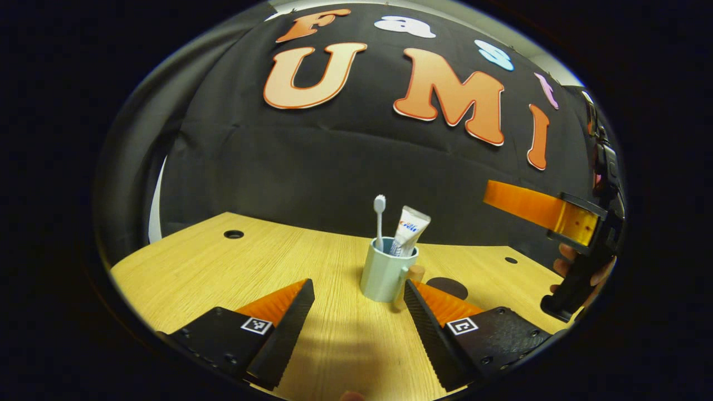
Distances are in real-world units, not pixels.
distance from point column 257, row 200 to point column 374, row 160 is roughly 39cm
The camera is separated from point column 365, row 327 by 20cm.
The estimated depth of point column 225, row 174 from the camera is 48cm.
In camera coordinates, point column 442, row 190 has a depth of 49cm.
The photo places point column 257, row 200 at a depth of 51cm.
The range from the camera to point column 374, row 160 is 47cm.
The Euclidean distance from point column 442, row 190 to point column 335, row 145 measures 34cm.
